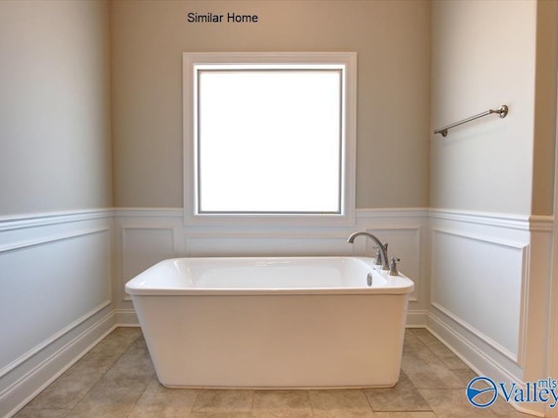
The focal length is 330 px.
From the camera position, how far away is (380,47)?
8.37 ft

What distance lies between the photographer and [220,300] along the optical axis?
168 centimetres

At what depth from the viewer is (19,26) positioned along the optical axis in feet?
5.39

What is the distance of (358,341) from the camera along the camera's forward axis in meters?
1.74

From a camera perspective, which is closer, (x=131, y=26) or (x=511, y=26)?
(x=511, y=26)

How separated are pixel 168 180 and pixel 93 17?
48.5 inches

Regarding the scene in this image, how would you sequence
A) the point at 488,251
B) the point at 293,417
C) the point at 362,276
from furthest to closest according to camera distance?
the point at 362,276, the point at 488,251, the point at 293,417

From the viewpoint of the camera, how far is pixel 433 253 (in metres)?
2.59

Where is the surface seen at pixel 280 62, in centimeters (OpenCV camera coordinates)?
(1, -111, 252)

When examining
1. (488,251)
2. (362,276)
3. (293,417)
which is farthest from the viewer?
(362,276)

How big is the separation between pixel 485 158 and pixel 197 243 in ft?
6.65

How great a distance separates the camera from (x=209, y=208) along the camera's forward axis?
2714 mm

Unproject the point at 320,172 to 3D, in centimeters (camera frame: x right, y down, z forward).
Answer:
(34, -30, 274)

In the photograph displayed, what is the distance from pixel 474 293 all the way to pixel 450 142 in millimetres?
1018

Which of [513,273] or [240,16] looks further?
[240,16]

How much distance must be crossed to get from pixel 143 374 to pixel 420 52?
292 centimetres

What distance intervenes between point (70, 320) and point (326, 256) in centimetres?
178

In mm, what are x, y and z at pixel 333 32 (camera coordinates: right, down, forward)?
(409, -1329, 2530)

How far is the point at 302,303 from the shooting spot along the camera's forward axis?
1.69 metres

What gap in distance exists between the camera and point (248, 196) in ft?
9.02

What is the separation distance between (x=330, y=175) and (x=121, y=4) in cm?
206

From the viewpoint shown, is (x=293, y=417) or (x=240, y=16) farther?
(x=240, y=16)

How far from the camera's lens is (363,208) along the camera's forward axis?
262cm
